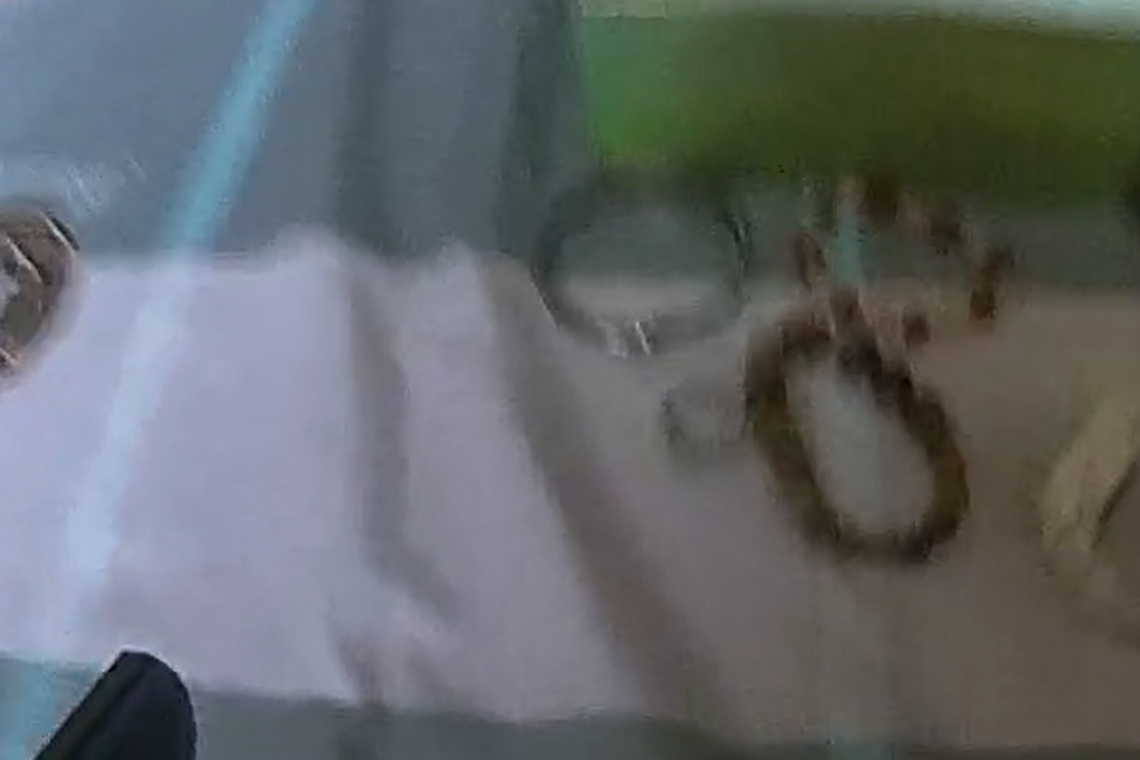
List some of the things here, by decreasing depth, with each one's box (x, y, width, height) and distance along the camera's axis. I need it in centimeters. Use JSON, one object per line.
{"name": "silver bangle", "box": [534, 173, 218, 186], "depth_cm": 32.6}
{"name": "brown beaded bracelet", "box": [793, 178, 216, 171], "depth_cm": 32.1}
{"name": "brown beaded bracelet", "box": [743, 303, 226, 261], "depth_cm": 31.9}

